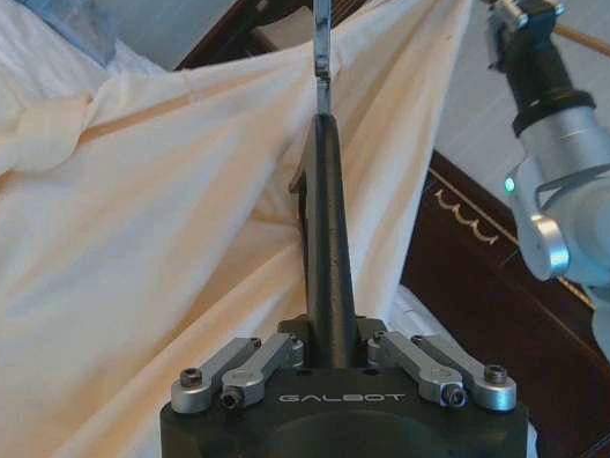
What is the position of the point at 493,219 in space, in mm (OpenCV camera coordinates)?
(763, -40, 1834)

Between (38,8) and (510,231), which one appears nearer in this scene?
(38,8)

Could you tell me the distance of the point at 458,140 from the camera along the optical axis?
82.30 inches

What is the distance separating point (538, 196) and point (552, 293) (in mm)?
1456

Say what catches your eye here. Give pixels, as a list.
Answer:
- draped cloth (141, 242)

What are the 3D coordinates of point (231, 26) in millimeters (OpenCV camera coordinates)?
(-572, -1584, 3522)

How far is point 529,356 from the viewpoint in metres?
1.605

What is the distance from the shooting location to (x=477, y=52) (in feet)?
7.235

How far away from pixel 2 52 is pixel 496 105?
1962mm

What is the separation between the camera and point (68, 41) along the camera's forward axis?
94.0 cm

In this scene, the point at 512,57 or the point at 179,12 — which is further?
the point at 179,12

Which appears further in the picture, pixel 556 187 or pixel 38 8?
pixel 38 8

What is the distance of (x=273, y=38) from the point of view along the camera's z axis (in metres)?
2.459

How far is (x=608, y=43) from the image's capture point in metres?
1.897

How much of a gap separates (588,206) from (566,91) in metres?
0.104

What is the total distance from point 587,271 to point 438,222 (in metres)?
1.636

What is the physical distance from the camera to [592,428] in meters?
1.450

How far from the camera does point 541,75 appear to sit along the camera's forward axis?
39.2cm
